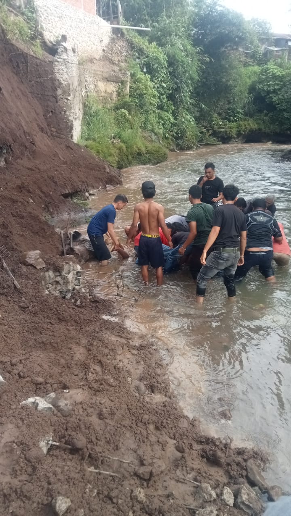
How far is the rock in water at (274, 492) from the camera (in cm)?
270.1
